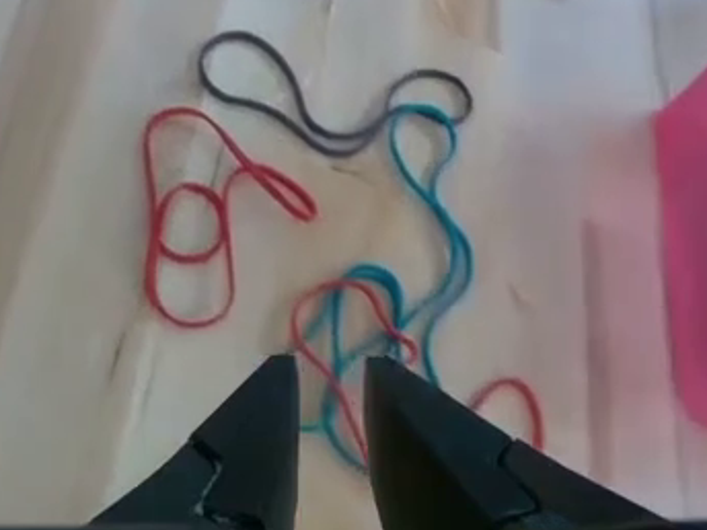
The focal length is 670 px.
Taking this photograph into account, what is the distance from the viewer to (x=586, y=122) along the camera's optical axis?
340 millimetres

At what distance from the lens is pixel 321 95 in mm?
283

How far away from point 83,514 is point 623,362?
22.2 cm

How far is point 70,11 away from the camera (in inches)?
9.85

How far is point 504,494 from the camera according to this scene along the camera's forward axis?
6.6 cm

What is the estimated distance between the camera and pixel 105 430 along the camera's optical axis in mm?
203

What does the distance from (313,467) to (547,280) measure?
0.133m

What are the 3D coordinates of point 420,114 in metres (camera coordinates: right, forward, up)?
(0.028, 0.299, 0.066)

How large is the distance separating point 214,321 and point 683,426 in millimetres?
203

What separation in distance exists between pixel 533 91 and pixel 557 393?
0.480 feet

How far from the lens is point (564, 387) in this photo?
0.911 feet

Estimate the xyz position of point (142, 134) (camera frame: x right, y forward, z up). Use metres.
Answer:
(-0.079, 0.244, 0.049)

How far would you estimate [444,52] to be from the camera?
32.0 centimetres

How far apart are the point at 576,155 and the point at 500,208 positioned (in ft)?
0.190

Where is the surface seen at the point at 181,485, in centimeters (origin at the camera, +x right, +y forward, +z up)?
(-1.6, 6.2, -2.1)

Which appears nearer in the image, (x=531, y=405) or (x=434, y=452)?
(x=434, y=452)

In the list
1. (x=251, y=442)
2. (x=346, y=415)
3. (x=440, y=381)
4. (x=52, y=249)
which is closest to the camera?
(x=251, y=442)

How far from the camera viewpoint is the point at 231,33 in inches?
10.85

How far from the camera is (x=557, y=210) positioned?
12.24 inches

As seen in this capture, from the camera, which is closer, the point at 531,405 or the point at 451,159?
the point at 531,405

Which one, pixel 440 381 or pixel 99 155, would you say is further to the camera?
pixel 440 381

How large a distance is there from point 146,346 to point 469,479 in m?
0.168

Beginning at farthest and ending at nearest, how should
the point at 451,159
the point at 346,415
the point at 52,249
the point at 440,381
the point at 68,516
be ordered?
the point at 451,159 → the point at 440,381 → the point at 346,415 → the point at 52,249 → the point at 68,516
